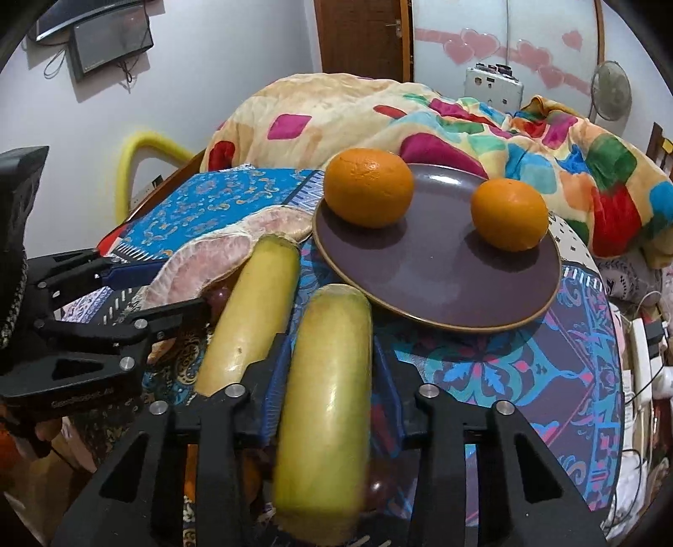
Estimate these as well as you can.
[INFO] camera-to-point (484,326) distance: 11 cm
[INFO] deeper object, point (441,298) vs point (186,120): point (186,120)
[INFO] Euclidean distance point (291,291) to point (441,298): 9 cm
